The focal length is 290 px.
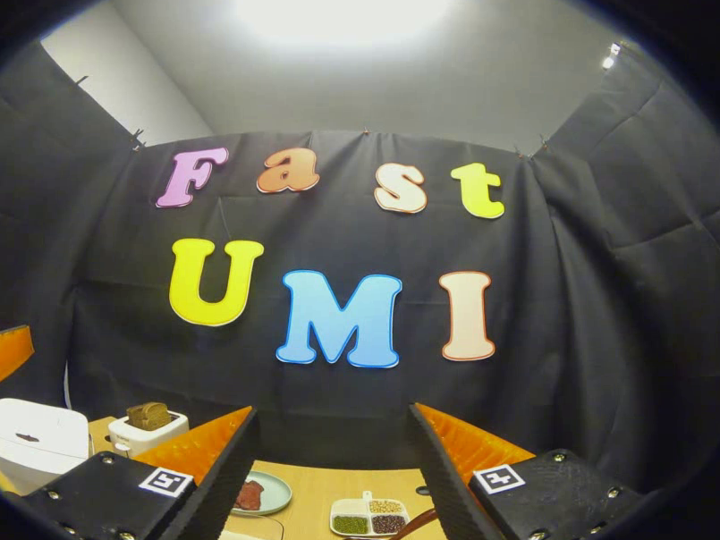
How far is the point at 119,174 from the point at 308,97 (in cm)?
190.5

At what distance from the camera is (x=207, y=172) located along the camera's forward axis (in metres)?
1.013

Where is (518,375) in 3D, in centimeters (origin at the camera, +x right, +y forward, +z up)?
(50.6, 74.2, -36.0)

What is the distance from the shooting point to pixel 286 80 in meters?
2.040

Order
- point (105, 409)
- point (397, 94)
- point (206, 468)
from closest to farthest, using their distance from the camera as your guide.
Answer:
1. point (206, 468)
2. point (105, 409)
3. point (397, 94)

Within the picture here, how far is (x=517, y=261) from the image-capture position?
0.909 meters

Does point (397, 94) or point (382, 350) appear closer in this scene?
point (382, 350)

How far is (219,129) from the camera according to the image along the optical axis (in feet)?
9.127

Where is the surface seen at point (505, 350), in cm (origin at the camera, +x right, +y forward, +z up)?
(47.7, 80.5, -28.3)

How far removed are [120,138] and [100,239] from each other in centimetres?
75.6

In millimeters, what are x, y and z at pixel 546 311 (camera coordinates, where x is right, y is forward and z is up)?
(607, 773, -138)

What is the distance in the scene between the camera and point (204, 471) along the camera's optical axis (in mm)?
65

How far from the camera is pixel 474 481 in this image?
0.062m

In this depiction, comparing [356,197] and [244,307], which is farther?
[356,197]

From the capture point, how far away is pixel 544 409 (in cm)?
63.6

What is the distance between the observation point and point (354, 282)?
0.874m

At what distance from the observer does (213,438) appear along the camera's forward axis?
9.2 cm

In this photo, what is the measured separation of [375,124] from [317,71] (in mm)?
827

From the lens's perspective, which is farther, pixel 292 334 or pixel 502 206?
pixel 502 206

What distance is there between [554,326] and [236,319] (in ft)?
3.306

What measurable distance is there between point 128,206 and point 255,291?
0.838m

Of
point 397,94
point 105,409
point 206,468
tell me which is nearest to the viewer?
point 206,468

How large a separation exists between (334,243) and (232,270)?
1.126ft
